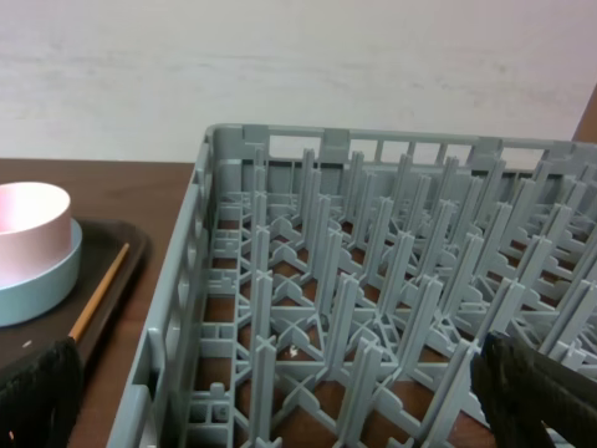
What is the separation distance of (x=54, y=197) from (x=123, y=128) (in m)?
0.288

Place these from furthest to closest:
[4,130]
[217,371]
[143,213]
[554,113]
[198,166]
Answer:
[554,113]
[4,130]
[143,213]
[198,166]
[217,371]

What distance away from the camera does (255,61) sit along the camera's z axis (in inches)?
21.12

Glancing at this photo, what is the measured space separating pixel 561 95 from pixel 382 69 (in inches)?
10.79

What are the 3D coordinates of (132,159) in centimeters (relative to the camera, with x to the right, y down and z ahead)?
(-24.8, -9.6, 58.5)

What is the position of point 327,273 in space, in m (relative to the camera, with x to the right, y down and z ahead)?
(0.022, 0.037, 0.310)

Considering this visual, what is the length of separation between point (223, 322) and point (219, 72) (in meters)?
0.363

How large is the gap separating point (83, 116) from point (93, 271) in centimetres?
29.6

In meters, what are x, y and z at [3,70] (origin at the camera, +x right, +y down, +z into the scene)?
(-0.390, -0.203, 0.501)

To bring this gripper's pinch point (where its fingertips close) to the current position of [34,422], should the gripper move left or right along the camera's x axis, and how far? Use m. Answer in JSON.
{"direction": "left", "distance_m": 0.047}

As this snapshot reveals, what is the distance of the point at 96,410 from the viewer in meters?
0.245

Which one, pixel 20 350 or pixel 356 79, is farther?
pixel 356 79

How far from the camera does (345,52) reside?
545 millimetres

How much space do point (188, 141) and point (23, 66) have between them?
23.3 cm

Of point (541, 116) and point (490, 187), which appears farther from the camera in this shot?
point (541, 116)

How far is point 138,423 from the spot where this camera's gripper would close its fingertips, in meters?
0.083

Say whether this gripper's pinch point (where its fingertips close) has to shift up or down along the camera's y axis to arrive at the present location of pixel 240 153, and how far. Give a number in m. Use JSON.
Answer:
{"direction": "up", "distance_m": 0.117}

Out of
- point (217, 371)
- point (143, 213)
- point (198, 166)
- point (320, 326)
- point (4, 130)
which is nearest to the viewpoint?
point (217, 371)

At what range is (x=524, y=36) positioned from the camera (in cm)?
56.2

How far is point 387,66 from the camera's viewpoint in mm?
560

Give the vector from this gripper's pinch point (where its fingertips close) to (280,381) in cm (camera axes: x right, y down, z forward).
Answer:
(-0.5, 6.6, 16.4)

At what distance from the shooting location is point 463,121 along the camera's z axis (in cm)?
61.4

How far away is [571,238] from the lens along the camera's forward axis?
1.522ft

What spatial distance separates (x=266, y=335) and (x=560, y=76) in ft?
1.936

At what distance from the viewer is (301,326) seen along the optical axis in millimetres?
306

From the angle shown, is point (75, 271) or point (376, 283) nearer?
point (75, 271)

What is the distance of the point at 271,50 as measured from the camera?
532 millimetres
